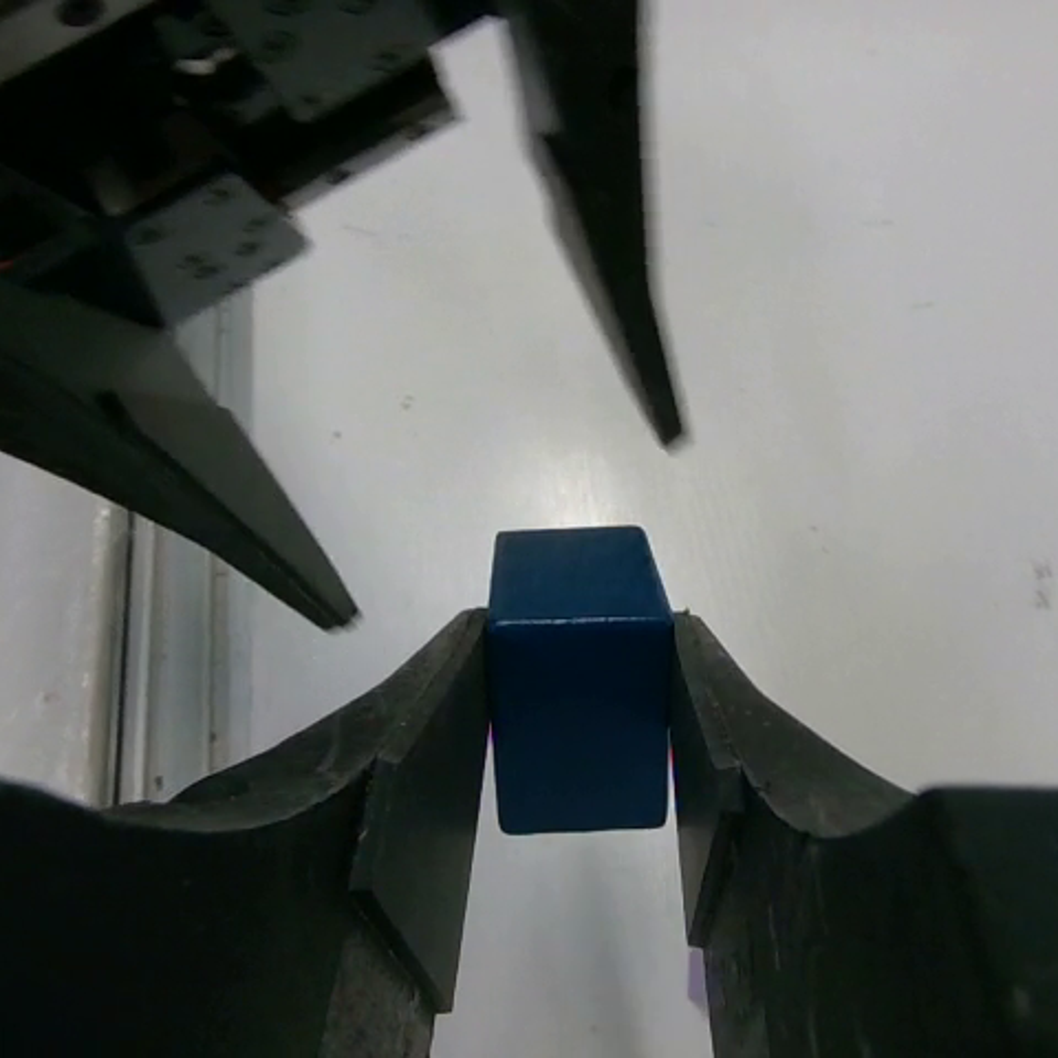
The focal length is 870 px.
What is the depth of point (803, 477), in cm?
44.9
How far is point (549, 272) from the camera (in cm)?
50.3
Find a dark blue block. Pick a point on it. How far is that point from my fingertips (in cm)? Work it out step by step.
Where the fingertips would meet: pixel (580, 634), depth ≈ 14.9 cm
Dark blue block: pixel (578, 607), depth ≈ 13.7 cm
Forward = object depth - fingertip depth = 13.7 - 14.9 = -1.2 cm
Right of the fingertips ≈ 0.0 cm
Down from the fingertips ≈ -0.6 cm
Distance = √(forward² + right² + down²) = √((-1.2)² + 0.0² + (-0.6)²) = 1.3 cm
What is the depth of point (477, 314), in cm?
48.9
